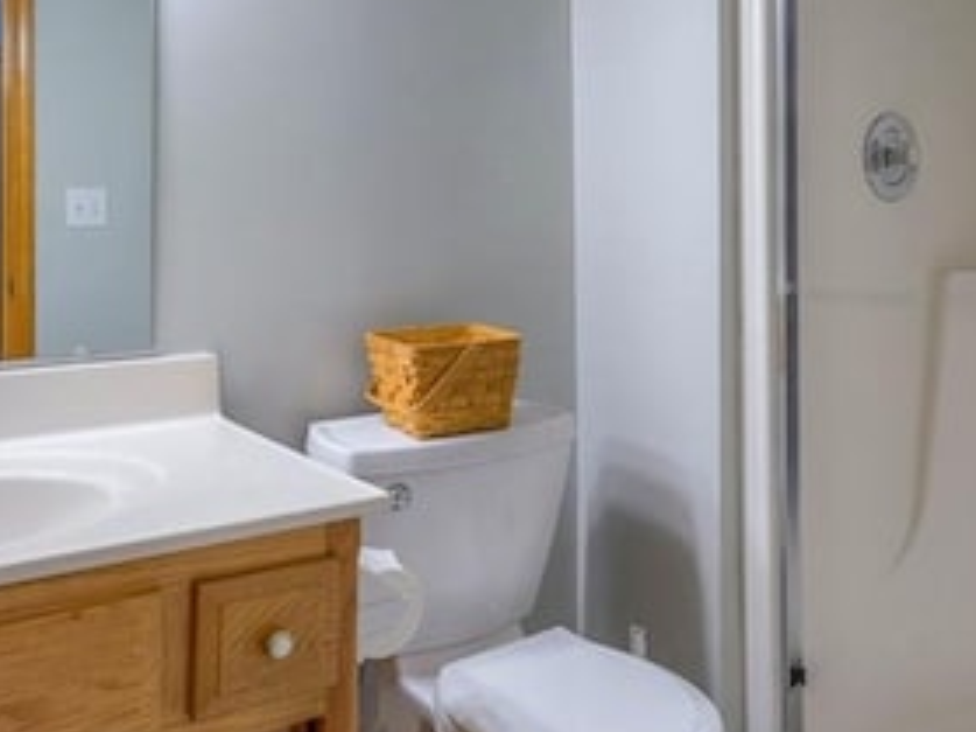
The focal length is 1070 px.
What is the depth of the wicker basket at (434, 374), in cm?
161.8
